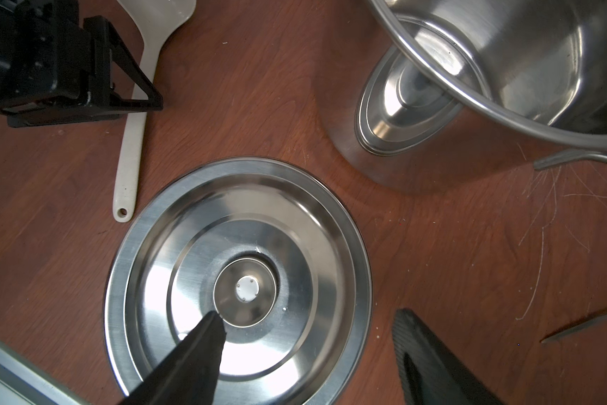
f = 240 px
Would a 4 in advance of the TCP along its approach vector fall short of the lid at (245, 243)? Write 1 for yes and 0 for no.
1
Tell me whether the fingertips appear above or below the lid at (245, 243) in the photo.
In the photo, the fingertips are below the lid at (245, 243).
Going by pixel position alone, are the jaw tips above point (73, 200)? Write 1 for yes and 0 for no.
0.
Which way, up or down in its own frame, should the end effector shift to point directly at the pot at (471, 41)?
Go up.
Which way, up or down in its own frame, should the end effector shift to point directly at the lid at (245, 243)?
It's down.
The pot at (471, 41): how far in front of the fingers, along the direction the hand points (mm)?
It's 303 mm.
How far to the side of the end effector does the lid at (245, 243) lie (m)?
0.070 m to the left, more or less.
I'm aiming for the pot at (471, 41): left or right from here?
Should be right.
